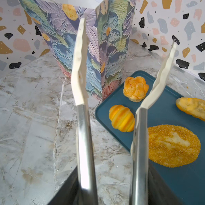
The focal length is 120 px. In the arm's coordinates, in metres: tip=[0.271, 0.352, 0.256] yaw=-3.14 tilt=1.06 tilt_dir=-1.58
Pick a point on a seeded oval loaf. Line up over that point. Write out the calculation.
Seeded oval loaf: pixel (173, 145)
Spot straight below the gripper: (111, 178)
Error right in the image ≈ 0.147 m
Error up in the image ≈ 0.060 m
Image right, in the arm's axes = (cos(yaw), sin(yaw)) = (cos(-3.14), sin(-3.14)) = (-1.000, -0.002)
Image up, in the arm's axes = (-sin(yaw), cos(yaw)) = (0.002, -1.000)
Move = error right × image right + error up × image up = 0.147 × (-1.000, -0.002) + 0.060 × (0.002, -1.000) = (-0.147, -0.060) m
Goal = tip + move = (0.271, 0.352) + (-0.147, -0.060) = (0.124, 0.292) m
Length of the move = √((-0.147)² + (-0.060)²) = 0.159 m
Lined up before moving (within 0.02 m)? 0.159 ≥ 0.02, so no
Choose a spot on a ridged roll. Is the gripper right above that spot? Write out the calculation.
Ridged roll: pixel (121, 118)
Spot straight below the gripper: (111, 178)
Error right in the image ≈ 0.028 m
Error up in the image ≈ 0.133 m
Image right, in the arm's axes = (cos(yaw), sin(yaw)) = (cos(-3.14), sin(-3.14)) = (-1.000, -0.002)
Image up, in the arm's axes = (-sin(yaw), cos(yaw)) = (0.002, -1.000)
Move = error right × image right + error up × image up = 0.028 × (-1.000, -0.002) + 0.133 × (0.002, -1.000) = (-0.028, -0.133) m
Goal = tip + move = (0.271, 0.352) + (-0.028, -0.133) = (0.243, 0.219) m
Length of the move = √((-0.028)² + (-0.133)²) = 0.136 m
Lined up (within 0.02 m)? 0.136 ≥ 0.02, so no
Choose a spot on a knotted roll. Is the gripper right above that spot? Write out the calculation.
Knotted roll: pixel (136, 89)
Spot straight below the gripper: (111, 178)
Error right in the image ≈ 0.077 m
Error up in the image ≈ 0.227 m
Image right, in the arm's axes = (cos(yaw), sin(yaw)) = (cos(-3.14), sin(-3.14)) = (-1.000, -0.002)
Image up, in the arm's axes = (-sin(yaw), cos(yaw)) = (0.002, -1.000)
Move = error right × image right + error up × image up = 0.077 × (-1.000, -0.002) + 0.227 × (0.002, -1.000) = (-0.077, -0.227) m
Goal = tip + move = (0.271, 0.352) + (-0.077, -0.227) = (0.194, 0.125) m
Length of the move = √((-0.077)² + (-0.227)²) = 0.240 m
Lined up (within 0.02 m)? 0.240 ≥ 0.02, so no
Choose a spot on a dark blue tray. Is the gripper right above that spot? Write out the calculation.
Dark blue tray: pixel (201, 177)
Spot straight below the gripper: (111, 178)
Error right in the image ≈ 0.234 m
Error up in the image ≈ 0.002 m
Image right, in the arm's axes = (cos(yaw), sin(yaw)) = (cos(-3.14), sin(-3.14)) = (-1.000, -0.002)
Image up, in the arm's axes = (-sin(yaw), cos(yaw)) = (0.002, -1.000)
Move = error right × image right + error up × image up = 0.234 × (-1.000, -0.002) + 0.002 × (0.002, -1.000) = (-0.234, -0.002) m
Goal = tip + move = (0.271, 0.352) + (-0.234, -0.002) = (0.037, 0.350) m
Length of the move = √((-0.234)² + (-0.002)²) = 0.234 m
Lined up (within 0.02 m)? 0.234 ≥ 0.02, so no
